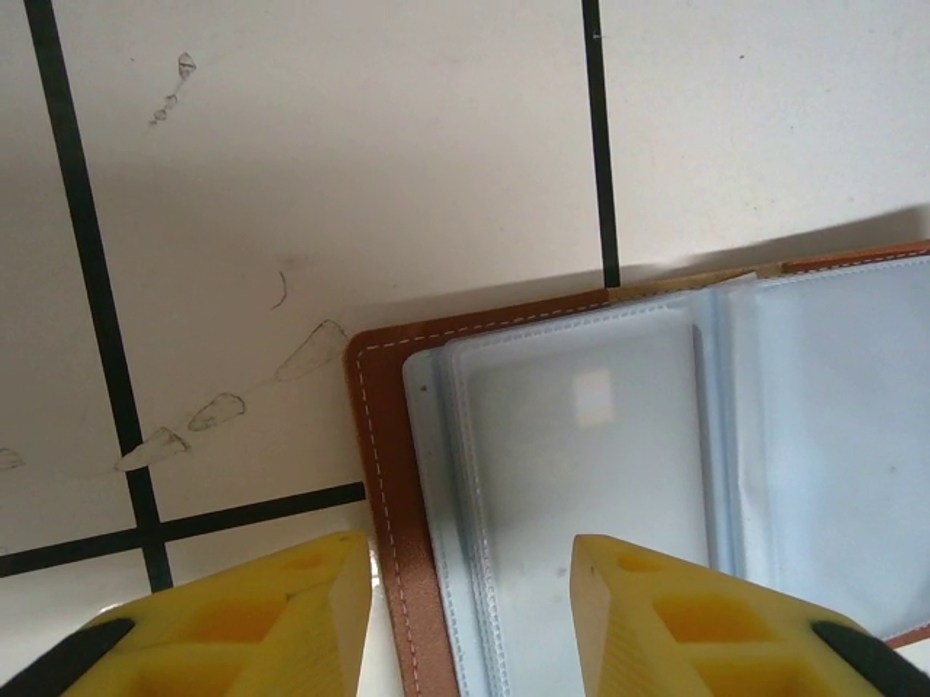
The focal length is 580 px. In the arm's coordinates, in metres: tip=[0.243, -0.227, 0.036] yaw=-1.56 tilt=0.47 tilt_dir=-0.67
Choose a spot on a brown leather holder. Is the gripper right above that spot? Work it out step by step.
Brown leather holder: at (375, 355)
Where the gripper would land: (439, 518)
Error right in the picture ~ -0.012 m
Error up in the picture ~ 0.032 m
Picture right, in the arm's axes = (cos(yaw), sin(yaw)) = (cos(-1.56), sin(-1.56)) = (0.011, -1.000)
Picture up, in the arm's axes = (-sin(yaw), cos(yaw)) = (1.000, 0.011)
Move = error right * picture right + error up * picture up = -0.012 * (0.011, -1.000) + 0.032 * (1.000, 0.011) = (0.032, 0.012) m
Goal = tip + move = (0.243, -0.227) + (0.032, 0.012) = (0.275, -0.215) m
Length of the move = sqrt(0.032**2 + 0.012**2) = 0.034 m
Lined up (within 0.02 m)? 0.034 >= 0.02, so no
